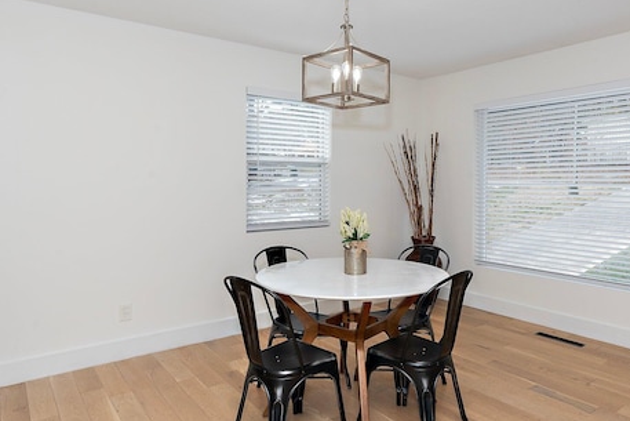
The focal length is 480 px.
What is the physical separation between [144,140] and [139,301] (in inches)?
46.5

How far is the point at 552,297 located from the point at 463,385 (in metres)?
1.66

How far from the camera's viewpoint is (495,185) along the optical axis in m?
4.53

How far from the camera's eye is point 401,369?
2200 mm

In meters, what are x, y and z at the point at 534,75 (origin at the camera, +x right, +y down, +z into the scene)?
(1.94, -1.19, 4.11)

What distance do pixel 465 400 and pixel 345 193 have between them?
243cm

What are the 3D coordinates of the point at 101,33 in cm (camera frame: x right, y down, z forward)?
(-144, -119, 343)

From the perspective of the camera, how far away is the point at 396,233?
5.10 meters

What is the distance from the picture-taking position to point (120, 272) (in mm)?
3512

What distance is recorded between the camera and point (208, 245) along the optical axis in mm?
3885

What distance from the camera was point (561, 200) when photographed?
3.96m

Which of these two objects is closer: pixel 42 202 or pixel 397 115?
pixel 42 202

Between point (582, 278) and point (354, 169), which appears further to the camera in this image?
point (354, 169)

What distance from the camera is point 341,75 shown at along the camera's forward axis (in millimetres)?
2574

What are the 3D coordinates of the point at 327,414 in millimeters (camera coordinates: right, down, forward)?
(71, 1122, 2556)

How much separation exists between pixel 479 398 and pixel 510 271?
199 cm

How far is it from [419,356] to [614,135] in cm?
263

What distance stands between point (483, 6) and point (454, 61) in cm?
137

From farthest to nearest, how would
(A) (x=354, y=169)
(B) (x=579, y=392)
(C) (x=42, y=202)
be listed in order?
(A) (x=354, y=169)
(C) (x=42, y=202)
(B) (x=579, y=392)

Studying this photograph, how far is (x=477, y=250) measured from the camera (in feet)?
15.3

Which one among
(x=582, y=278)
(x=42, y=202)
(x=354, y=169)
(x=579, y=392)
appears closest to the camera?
(x=579, y=392)

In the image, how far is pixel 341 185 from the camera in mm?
4607

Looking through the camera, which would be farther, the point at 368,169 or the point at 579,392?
the point at 368,169
